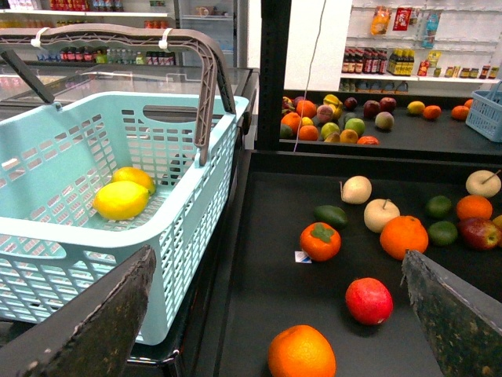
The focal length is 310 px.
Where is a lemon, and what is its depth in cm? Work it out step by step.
Pixel: (122, 199)
Edge pixels: (93, 200), (147, 200)
Apparent size = 147 − 93 = 54 px
True size ≈ 8.3 cm
Distance from the camera = focal length × true size / apparent size = 310 × 8.3 / 54 = 47.6 cm
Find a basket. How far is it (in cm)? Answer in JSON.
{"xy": [485, 113], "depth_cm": 140.4}
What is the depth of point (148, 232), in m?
0.22
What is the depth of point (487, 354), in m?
0.07
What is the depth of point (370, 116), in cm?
156.3
